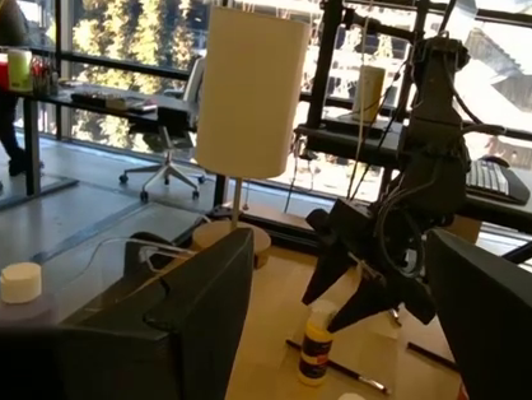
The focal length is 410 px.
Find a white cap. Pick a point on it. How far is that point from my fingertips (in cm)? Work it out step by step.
Where the fingertips would meet: at (338, 246), depth ≈ 11.0 cm
White cap: at (21, 278), depth ≈ 31.5 cm
Ahead = object depth − fingertip depth = 31.5 − 11.0 = 20.5 cm
Right of the fingertips ≈ -22.6 cm
Down from the fingertips ≈ 6.1 cm
Straight-line distance = √(ahead² + right² + down²) = √(20.5² + (-22.6)² + 6.1²) = 31.1 cm
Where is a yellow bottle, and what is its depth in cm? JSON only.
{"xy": [317, 340], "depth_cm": 46.2}
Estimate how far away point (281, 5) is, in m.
3.282
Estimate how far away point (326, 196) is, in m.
3.457
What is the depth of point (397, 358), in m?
0.548
